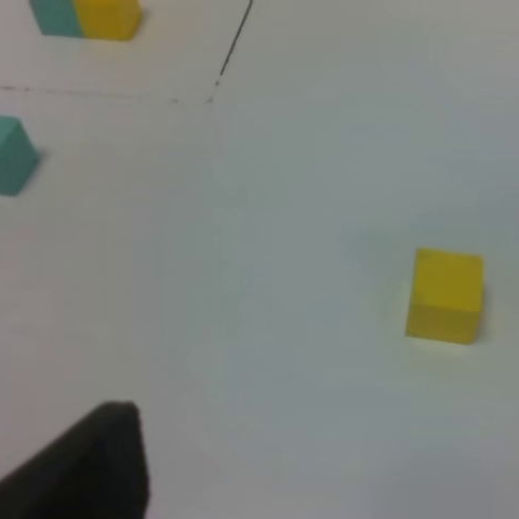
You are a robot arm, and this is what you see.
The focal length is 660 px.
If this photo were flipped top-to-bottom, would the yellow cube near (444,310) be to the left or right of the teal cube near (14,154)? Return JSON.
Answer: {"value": "right"}
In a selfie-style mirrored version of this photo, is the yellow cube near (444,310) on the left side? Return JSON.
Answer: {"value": "yes"}
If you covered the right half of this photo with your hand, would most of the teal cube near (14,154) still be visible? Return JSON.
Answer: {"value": "yes"}
